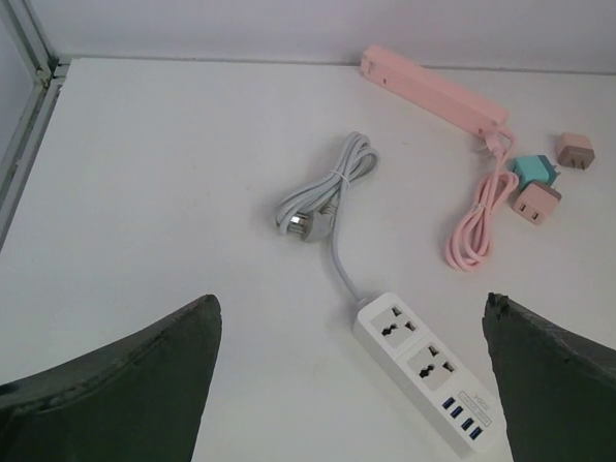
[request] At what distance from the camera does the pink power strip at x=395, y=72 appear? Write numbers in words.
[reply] twenty-five inches
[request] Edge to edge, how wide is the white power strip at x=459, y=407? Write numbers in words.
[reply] two inches
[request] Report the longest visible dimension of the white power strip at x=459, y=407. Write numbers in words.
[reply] six inches
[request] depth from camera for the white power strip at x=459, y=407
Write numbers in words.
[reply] fifteen inches
